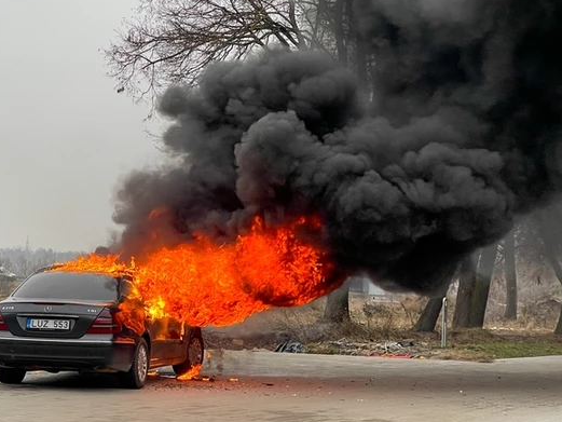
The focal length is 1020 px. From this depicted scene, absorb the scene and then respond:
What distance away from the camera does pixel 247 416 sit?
11.6 metres

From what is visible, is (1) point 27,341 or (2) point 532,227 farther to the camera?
(2) point 532,227

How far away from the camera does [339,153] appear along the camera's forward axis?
15.6 meters

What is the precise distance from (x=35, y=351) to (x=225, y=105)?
18.2 ft

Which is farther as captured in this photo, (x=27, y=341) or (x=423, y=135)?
(x=423, y=135)

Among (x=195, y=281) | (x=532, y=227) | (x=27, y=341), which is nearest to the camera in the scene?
(x=27, y=341)

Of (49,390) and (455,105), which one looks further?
(455,105)

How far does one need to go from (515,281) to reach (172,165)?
3528cm

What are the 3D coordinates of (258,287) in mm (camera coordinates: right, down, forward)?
(-354, 1189, 15931)

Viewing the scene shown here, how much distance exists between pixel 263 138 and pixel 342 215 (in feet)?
5.37

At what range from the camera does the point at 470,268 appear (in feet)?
95.2

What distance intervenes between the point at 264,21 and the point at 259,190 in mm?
13580

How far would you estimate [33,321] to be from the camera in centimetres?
1334

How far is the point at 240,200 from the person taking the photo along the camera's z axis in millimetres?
16077

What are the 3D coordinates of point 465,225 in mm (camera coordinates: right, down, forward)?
(2783, 209, 15750)

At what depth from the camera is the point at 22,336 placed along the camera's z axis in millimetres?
13329

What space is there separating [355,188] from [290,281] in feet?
6.53

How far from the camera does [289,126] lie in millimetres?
15522

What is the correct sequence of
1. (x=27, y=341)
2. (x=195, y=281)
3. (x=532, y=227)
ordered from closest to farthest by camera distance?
1. (x=27, y=341)
2. (x=195, y=281)
3. (x=532, y=227)

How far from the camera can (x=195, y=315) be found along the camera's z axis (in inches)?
618

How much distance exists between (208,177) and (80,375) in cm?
382

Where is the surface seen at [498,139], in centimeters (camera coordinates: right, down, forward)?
(346, -114, 1658)

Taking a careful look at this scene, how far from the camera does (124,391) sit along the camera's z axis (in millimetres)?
13834
